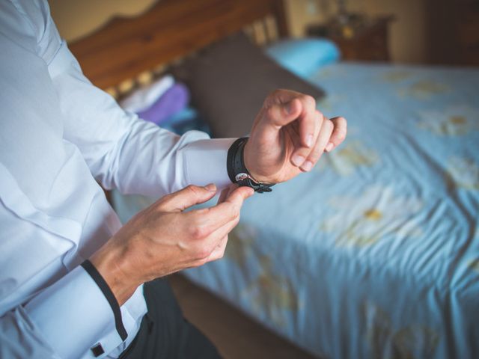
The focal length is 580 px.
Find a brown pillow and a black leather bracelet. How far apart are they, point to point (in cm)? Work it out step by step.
Brown pillow: pixel (234, 84), depth ≈ 183.2 cm
Black leather bracelet: pixel (241, 169), depth ≈ 87.0 cm
Offset in the image plane ≈ 28.6 cm
Depth offset = 183.2 - 87.0 = 96.2 cm
Total distance = √(offset in the image plane² + depth offset²) = √(28.6² + 96.2²) = 100.4 cm
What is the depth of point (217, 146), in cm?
90.0
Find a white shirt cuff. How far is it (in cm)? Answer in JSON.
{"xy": [208, 161], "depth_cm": 89.7}
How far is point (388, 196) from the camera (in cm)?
134.3
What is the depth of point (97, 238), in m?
0.877
